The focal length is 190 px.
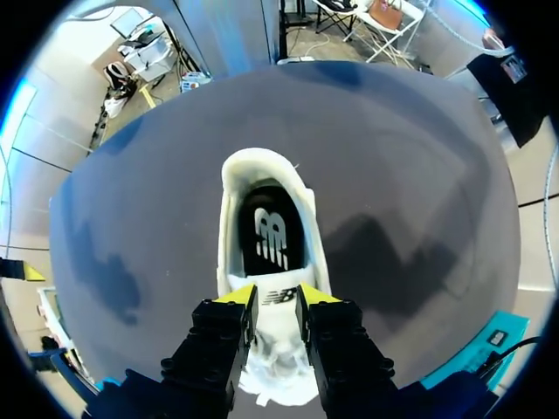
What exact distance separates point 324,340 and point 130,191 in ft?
1.111

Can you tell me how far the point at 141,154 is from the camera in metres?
0.249

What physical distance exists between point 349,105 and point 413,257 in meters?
0.241

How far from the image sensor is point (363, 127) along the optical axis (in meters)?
0.227

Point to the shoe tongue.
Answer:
(278,315)

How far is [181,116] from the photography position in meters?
0.252

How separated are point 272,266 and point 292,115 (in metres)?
0.202

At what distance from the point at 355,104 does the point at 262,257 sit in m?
0.260

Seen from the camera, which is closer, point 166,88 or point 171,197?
point 171,197

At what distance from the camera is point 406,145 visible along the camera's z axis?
0.220 metres

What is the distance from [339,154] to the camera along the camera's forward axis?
22.4cm

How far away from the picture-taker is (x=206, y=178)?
232 millimetres

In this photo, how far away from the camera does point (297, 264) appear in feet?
0.557

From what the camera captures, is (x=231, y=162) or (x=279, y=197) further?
(x=279, y=197)

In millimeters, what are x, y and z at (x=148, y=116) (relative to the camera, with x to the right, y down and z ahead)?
(-256, -193, 261)

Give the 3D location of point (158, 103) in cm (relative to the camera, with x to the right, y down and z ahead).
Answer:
(-110.5, -102.0, 121.1)

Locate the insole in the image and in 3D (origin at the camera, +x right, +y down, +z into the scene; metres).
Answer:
[271, 236], at (-0.007, 0.021, 0.173)

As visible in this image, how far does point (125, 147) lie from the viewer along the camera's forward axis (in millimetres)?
256

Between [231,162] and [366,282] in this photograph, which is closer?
[231,162]
